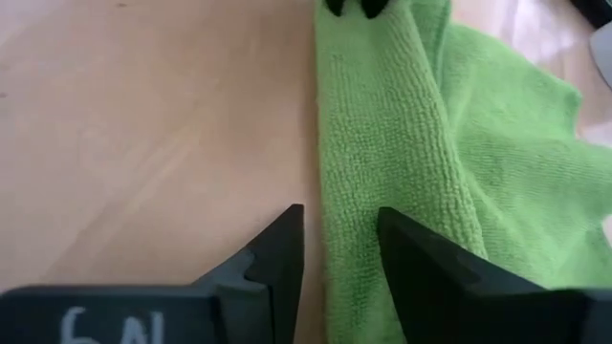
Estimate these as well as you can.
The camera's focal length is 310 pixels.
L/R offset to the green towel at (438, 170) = right 0.04 m
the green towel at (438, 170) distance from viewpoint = 0.11 m
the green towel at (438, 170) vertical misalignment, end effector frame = up 0.02 m
